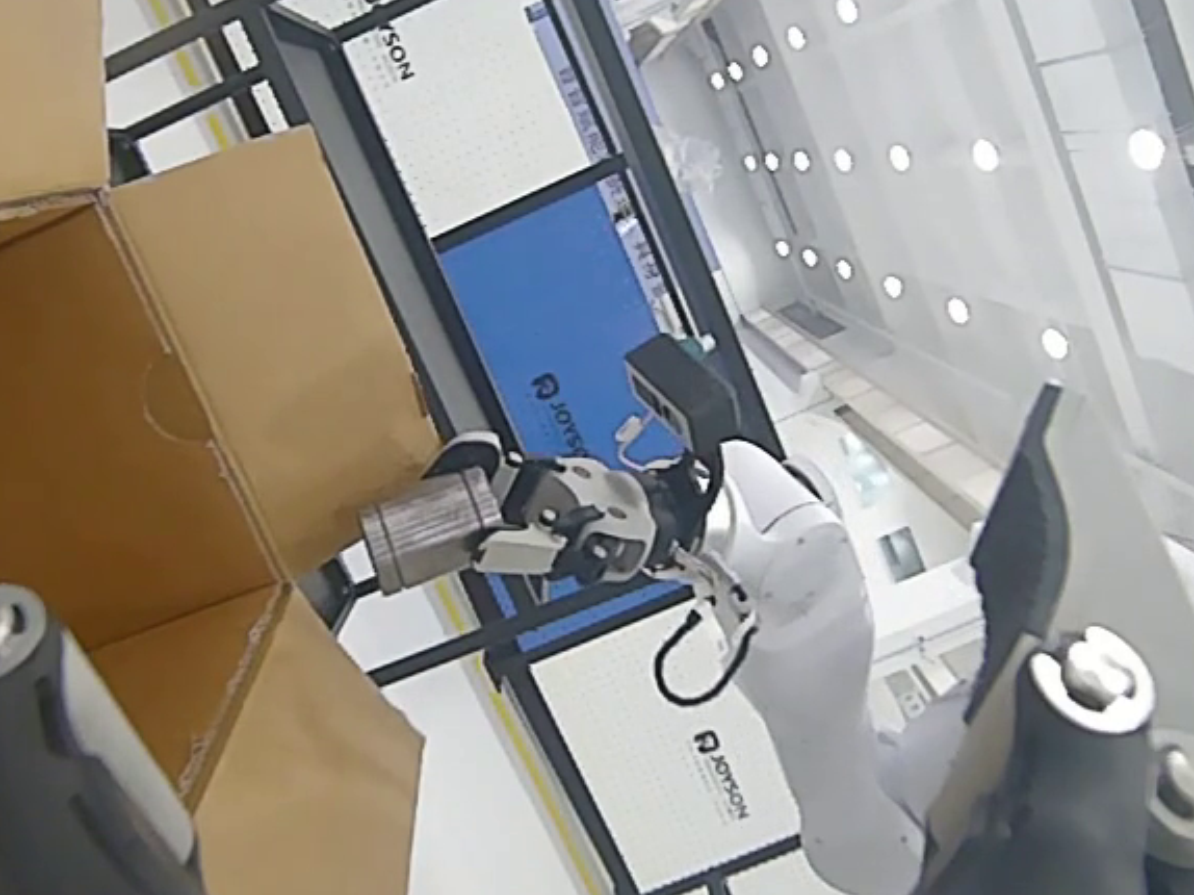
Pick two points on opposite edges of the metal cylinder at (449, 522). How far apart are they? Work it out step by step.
Actual size: about 7.3 cm
Edges: (366, 550), (496, 507)
Size in the image = sqrt((496 - 366)^2 + (550 - 507)^2) = 137 px
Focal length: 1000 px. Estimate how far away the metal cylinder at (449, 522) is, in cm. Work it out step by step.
Depth = focal length * actual size / size in the image = 1000 * 7.3 / 137 = 53.3 cm
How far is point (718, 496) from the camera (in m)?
0.59
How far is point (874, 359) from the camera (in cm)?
651.3
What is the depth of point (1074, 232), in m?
5.50
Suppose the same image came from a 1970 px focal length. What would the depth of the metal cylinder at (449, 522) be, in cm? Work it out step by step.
Depth = focal length * actual size / size in the image = 1970 * 7.3 / 137 = 105.0 cm
